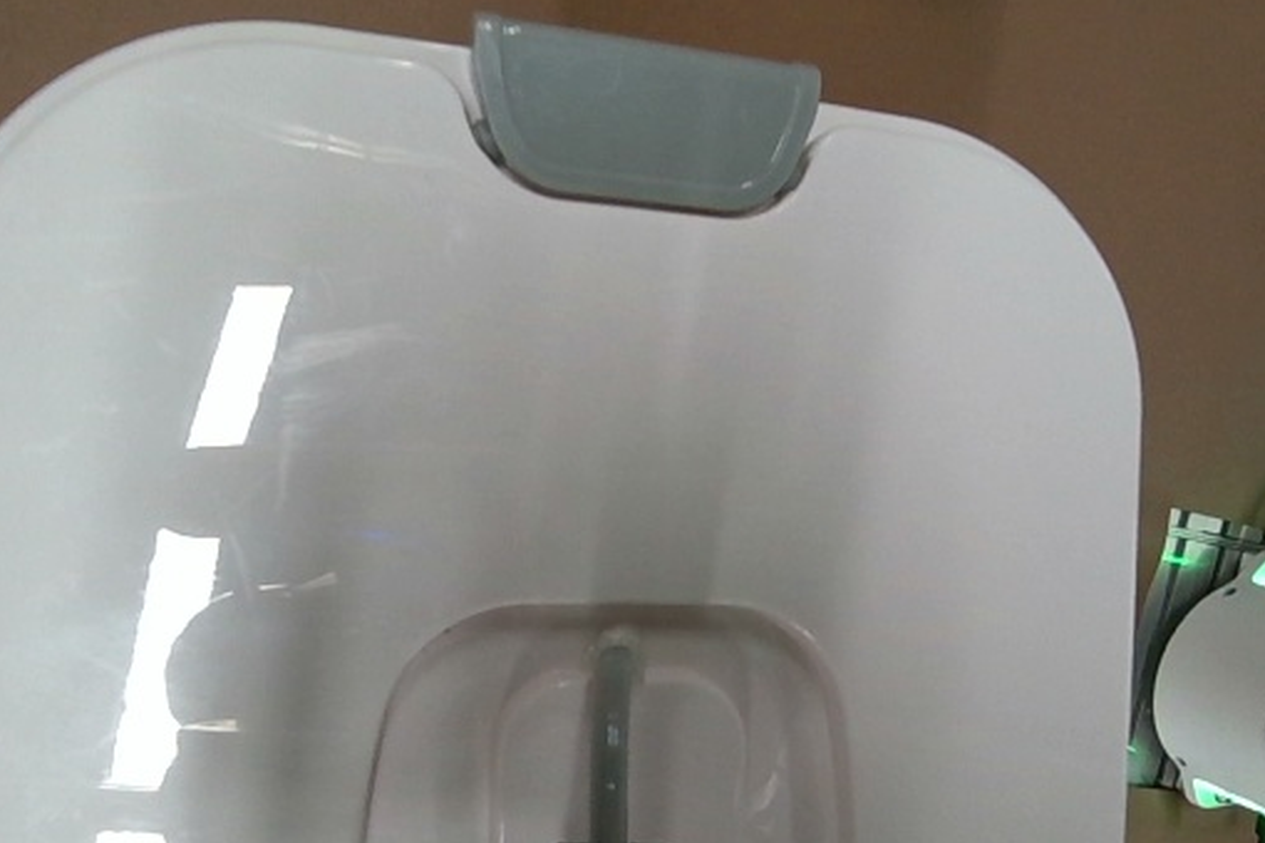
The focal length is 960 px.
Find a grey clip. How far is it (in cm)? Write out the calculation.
Location: (591, 115)
Edge pixels: (479, 97), (802, 149)
Span in pixels = √((802 − 479)² + (149 − 97)²) = 327 px
Actual span ≈ 5.8 cm
Depth = focal length × actual span / span in pixels = 960 × 5.8 / 327 = 17.0 cm
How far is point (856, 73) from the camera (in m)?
0.519
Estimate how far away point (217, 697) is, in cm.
17.8
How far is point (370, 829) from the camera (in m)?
0.187
